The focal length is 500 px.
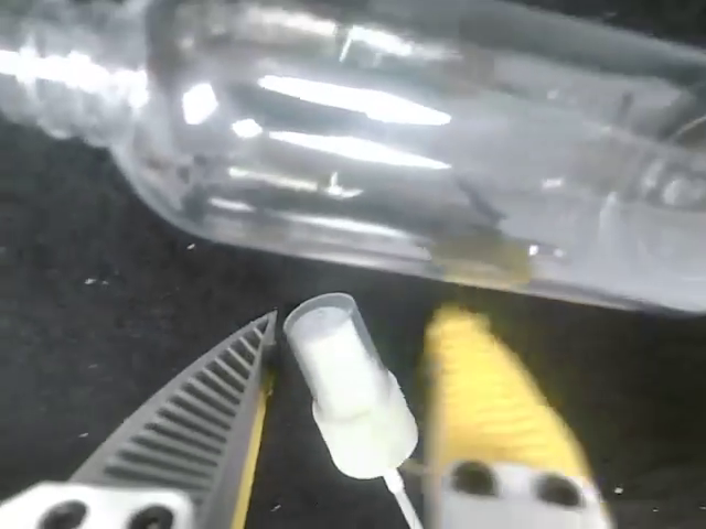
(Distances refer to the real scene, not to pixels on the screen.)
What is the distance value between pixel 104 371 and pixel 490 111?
0.117 metres

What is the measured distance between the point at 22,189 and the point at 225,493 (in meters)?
0.080

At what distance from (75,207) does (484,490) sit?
0.333 ft

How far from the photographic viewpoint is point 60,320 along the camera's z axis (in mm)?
128

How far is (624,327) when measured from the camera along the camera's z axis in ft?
0.415

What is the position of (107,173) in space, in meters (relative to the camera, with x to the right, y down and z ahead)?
(-0.051, -0.019, 0.110)

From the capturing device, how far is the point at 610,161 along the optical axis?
10.7 centimetres

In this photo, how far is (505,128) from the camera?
0.105m

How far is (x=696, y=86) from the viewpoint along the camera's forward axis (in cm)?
10.1

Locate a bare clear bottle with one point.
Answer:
[386, 132]

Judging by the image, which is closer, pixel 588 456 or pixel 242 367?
pixel 242 367

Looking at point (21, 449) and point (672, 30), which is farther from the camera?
point (21, 449)

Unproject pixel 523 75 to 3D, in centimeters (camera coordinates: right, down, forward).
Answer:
(3.7, -3.7, 10.1)

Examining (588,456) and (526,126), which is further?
(588,456)

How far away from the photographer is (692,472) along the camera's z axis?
15.1 cm

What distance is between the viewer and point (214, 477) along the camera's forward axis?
0.084 meters

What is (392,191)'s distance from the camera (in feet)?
0.362

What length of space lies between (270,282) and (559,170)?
70 millimetres
